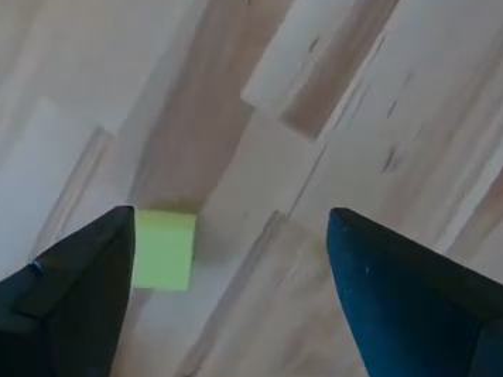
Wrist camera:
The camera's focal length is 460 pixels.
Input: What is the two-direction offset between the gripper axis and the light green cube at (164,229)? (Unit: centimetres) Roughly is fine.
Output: 3 centimetres left, 6 centimetres down
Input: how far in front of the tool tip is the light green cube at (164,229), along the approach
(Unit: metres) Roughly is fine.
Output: 0.10 metres
